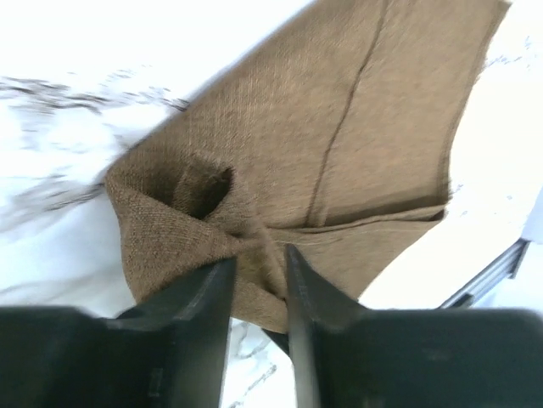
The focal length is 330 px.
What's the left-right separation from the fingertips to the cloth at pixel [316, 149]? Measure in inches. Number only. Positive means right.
1.2
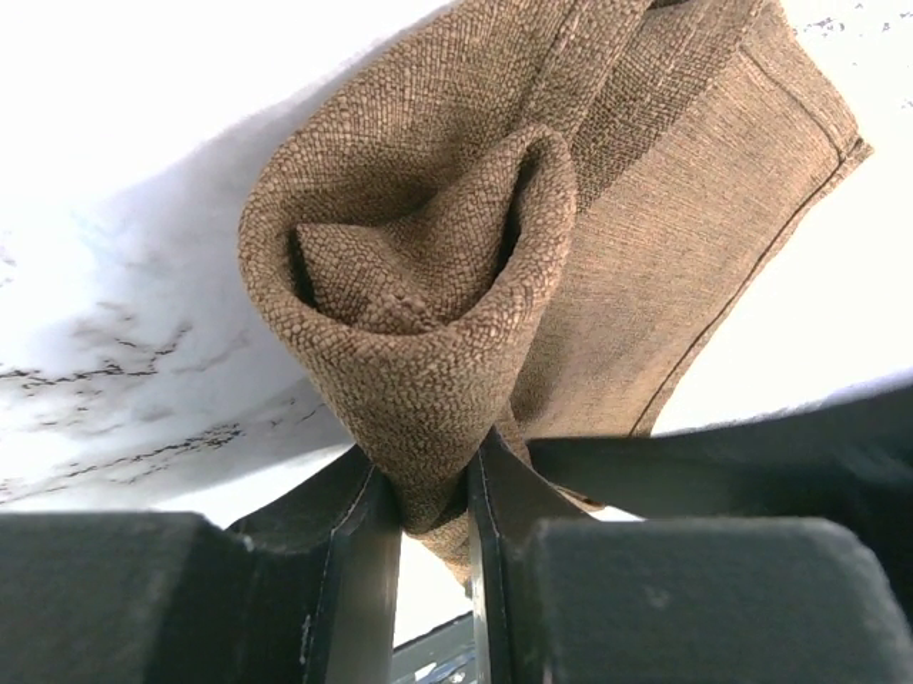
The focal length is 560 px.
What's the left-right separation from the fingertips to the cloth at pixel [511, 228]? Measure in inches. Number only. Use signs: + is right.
0.6
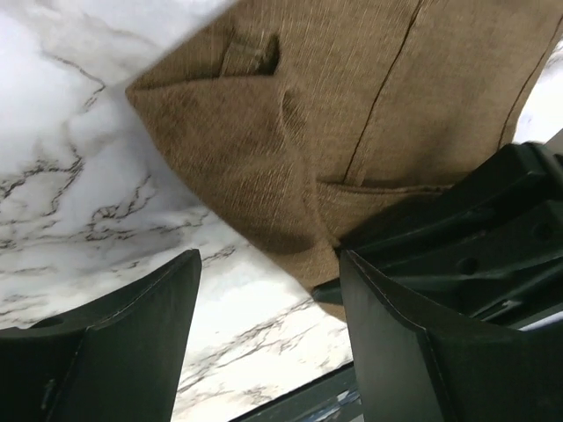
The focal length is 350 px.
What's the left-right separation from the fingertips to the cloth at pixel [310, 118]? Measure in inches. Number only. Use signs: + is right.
0.7
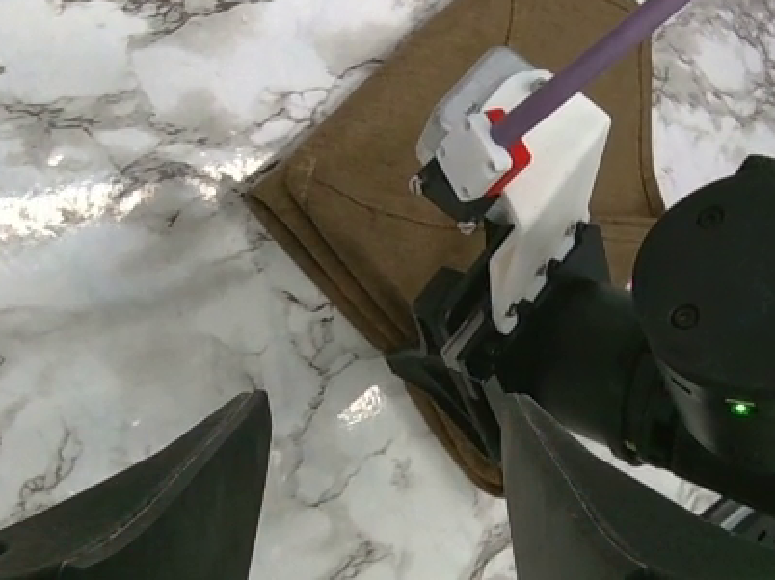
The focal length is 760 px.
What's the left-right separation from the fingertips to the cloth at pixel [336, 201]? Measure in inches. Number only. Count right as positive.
-1.2
